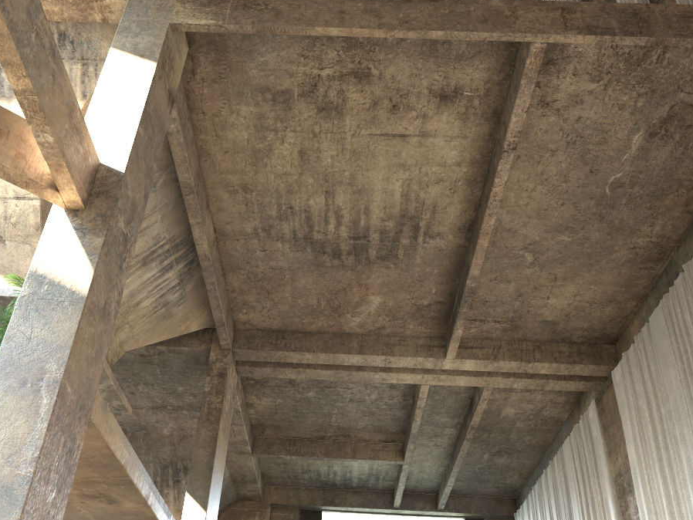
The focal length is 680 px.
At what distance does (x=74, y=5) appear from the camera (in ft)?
30.0

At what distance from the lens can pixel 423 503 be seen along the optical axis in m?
21.3

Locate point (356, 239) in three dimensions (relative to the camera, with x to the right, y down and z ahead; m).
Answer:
(0.18, -0.35, 12.28)

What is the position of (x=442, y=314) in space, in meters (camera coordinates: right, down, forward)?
(1.96, 1.11, 13.89)

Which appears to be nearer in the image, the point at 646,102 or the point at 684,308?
the point at 646,102

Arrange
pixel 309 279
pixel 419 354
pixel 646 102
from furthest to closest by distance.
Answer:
1. pixel 419 354
2. pixel 309 279
3. pixel 646 102

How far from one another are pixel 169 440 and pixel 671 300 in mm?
12475

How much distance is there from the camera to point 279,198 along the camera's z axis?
11.6 m

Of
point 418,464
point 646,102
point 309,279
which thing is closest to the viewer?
point 646,102

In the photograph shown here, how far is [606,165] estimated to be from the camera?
1082 centimetres

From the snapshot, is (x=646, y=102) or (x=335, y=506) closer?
(x=646, y=102)

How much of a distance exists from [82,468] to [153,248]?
532 centimetres

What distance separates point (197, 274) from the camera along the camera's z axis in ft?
42.8

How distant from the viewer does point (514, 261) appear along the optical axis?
12.6 meters

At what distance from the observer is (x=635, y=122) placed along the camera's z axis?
33.5 ft

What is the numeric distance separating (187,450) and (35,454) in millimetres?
13231

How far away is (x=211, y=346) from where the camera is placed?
14.3m

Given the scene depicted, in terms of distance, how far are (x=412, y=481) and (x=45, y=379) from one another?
1703 centimetres

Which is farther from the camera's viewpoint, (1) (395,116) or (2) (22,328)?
(1) (395,116)

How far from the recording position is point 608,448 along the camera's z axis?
14.3 metres

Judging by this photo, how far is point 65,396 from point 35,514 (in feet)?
3.25

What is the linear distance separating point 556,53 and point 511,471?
13.9 metres

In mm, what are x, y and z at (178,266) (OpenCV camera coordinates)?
(-3077, 124, 12485)
